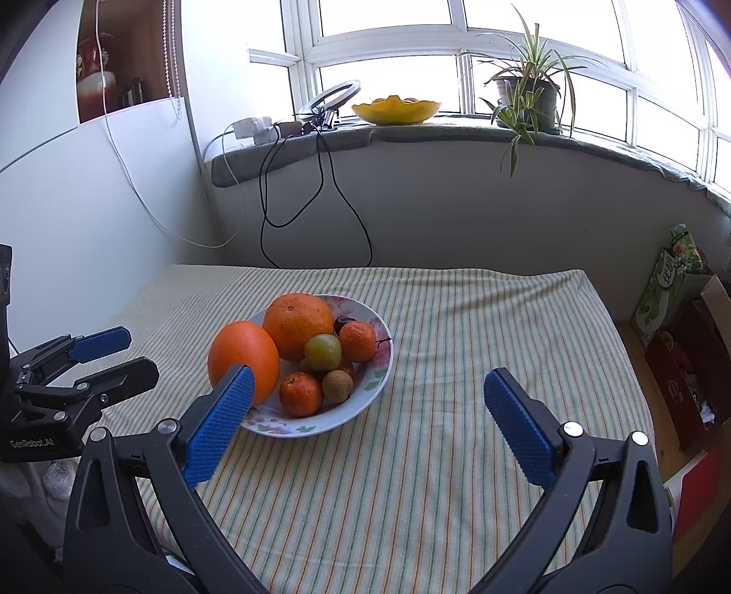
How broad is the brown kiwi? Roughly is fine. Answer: Approximately 25 mm
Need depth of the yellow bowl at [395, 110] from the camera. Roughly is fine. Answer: Approximately 446 mm
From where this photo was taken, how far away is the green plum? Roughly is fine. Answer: Approximately 223 mm
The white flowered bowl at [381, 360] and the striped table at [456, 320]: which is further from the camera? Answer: The striped table
